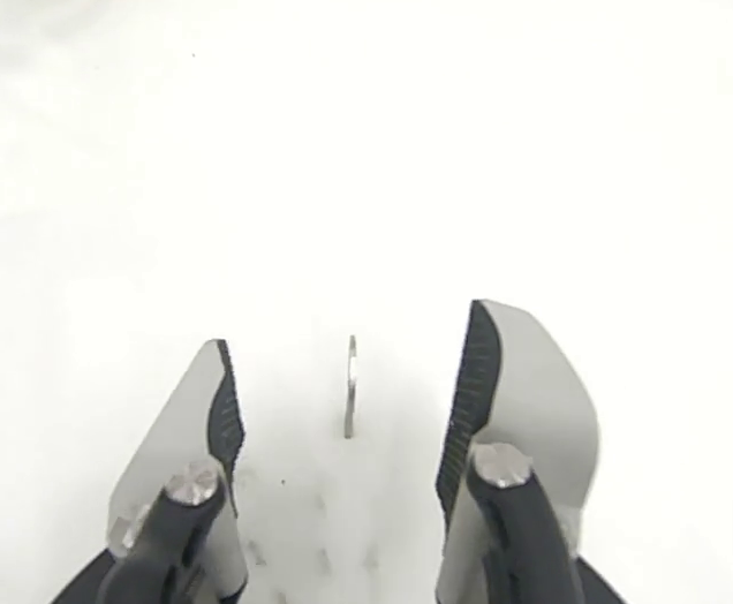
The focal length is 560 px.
What is the distance between the camera and point (208, 133)?
1) 17.9 cm 2) 10.3 cm
=> 1
From this vantage point, how far off is point (418, 572)?
1) 7.8 cm 2) 14.0 cm
=> 2
Point (409, 571) is less than 20 cm from camera, true?
1) No 2) Yes
=> 2
Which of point (534, 289) and point (352, 536) is at the greater distance from the camera?
1) point (352, 536) 2) point (534, 289)
=> 2
